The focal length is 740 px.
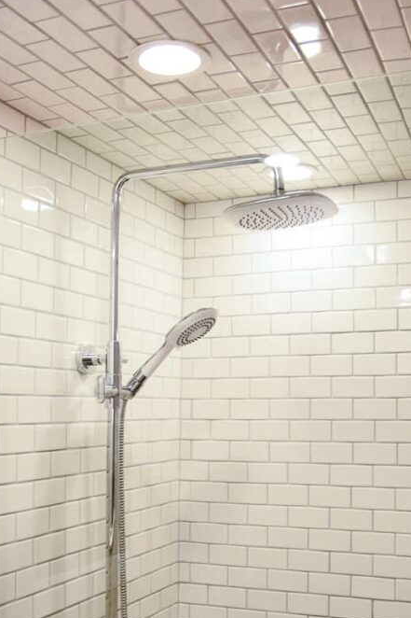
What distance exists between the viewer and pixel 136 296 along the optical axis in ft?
5.91

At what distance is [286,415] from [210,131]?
2.21 ft

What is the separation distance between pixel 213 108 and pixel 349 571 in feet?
3.63

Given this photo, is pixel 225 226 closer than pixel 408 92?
No

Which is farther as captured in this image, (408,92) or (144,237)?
(144,237)

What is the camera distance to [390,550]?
1.69 metres

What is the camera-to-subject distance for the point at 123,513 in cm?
178

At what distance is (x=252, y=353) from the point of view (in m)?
1.73

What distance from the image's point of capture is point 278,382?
5.67 ft

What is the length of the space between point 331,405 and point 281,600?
0.48 metres

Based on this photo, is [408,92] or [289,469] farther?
[289,469]

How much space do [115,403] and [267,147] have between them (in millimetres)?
697

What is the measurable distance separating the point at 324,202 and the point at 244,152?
0.21m

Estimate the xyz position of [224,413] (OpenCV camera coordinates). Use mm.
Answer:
(45, 250, 1754)

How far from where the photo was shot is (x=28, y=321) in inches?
71.2

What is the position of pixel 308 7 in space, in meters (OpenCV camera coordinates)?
(0.21, -0.60, 1.51)

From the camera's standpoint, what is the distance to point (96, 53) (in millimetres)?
1716

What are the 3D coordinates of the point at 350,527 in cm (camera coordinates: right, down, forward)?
(34, 52, 171)

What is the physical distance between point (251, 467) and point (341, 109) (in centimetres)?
83

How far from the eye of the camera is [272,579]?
171cm

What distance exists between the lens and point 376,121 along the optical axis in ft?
5.03
